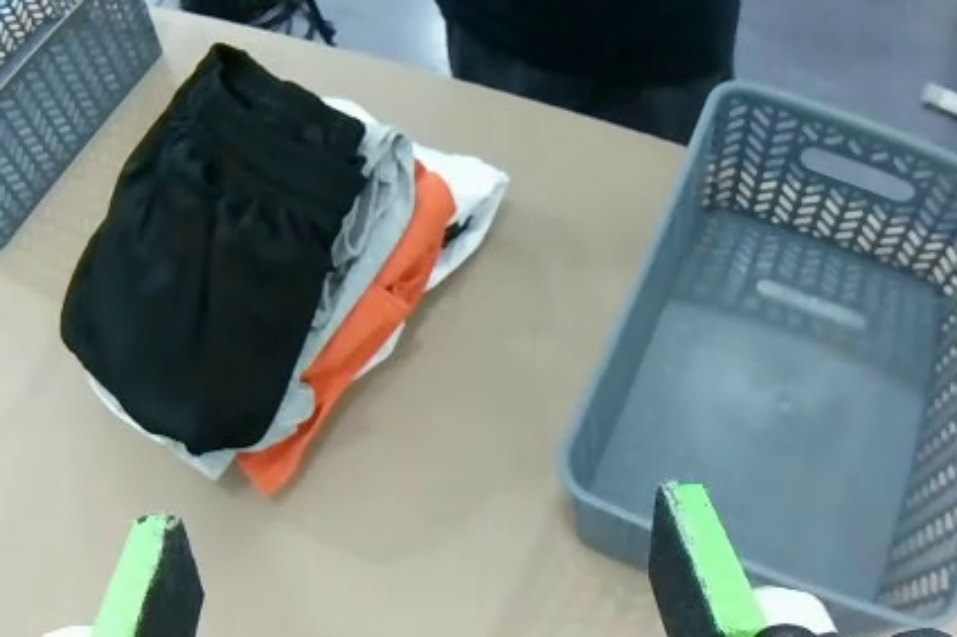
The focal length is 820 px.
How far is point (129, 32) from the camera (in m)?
0.715
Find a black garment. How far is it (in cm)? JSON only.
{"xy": [197, 284], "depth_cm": 45.6}
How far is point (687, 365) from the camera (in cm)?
54.8
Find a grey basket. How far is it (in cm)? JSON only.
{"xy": [32, 100], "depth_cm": 63.6}
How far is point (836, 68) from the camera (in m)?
1.885
